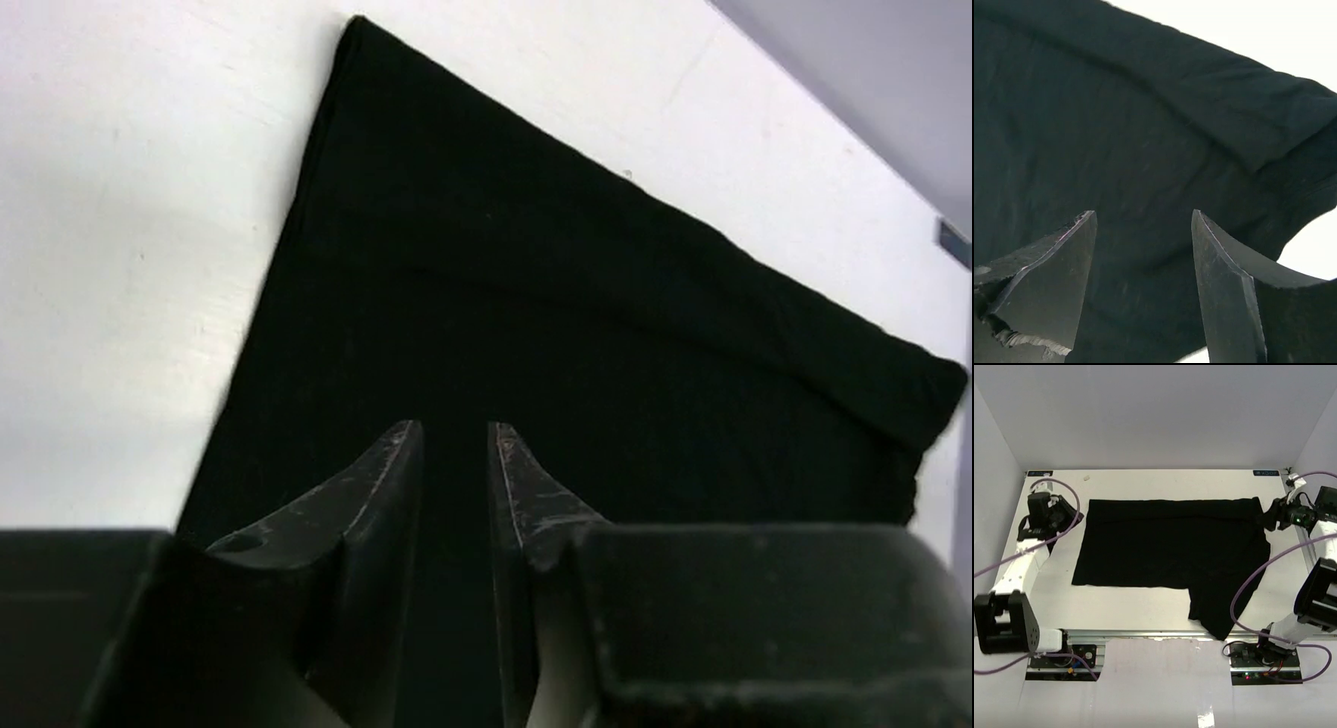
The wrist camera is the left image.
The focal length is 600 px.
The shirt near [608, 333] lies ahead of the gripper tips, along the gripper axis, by 18.7 cm.
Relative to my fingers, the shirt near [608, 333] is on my right.
